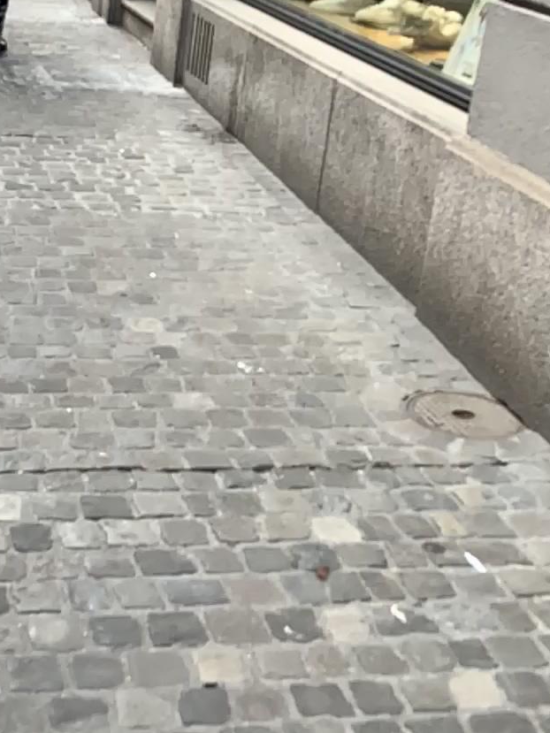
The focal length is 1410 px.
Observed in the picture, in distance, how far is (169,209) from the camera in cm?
479

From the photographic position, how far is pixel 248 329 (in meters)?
3.85

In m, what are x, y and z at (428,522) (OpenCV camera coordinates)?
(0.31, 0.31, 2.92)

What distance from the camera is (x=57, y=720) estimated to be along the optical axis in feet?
7.09

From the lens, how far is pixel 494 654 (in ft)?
8.15

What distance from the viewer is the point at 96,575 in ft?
8.45

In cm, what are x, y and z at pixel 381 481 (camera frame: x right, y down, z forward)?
(23, 25, 308)

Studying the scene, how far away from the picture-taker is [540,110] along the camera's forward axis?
3.50 metres

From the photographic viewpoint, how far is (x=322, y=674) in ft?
7.77

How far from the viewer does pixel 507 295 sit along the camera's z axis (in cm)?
356

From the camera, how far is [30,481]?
287 cm
